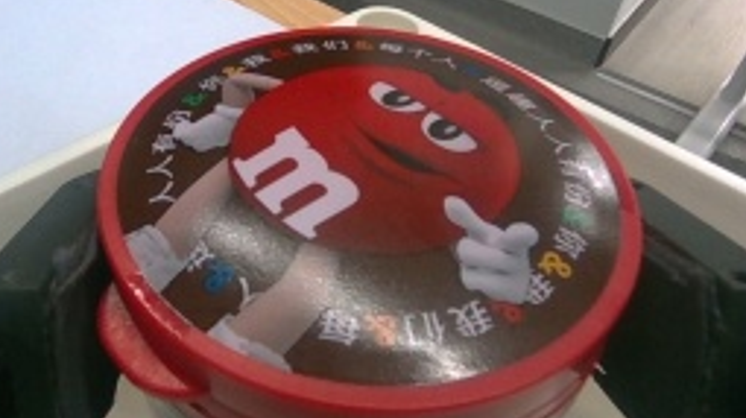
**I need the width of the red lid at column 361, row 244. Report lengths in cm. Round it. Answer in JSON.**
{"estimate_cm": 5}

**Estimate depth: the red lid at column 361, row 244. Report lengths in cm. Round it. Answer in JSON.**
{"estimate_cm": 6}

